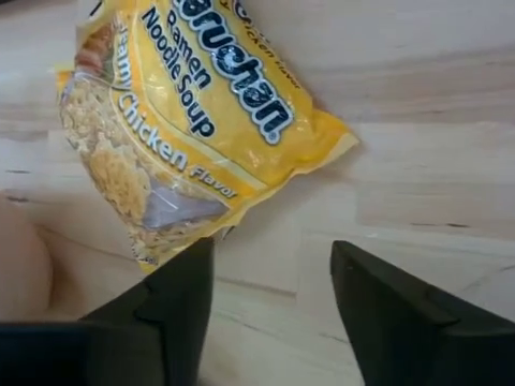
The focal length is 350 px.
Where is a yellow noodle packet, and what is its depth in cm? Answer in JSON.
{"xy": [194, 123], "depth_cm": 13.6}
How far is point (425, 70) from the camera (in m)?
0.137
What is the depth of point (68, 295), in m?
0.237
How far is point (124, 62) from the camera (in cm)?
16.0
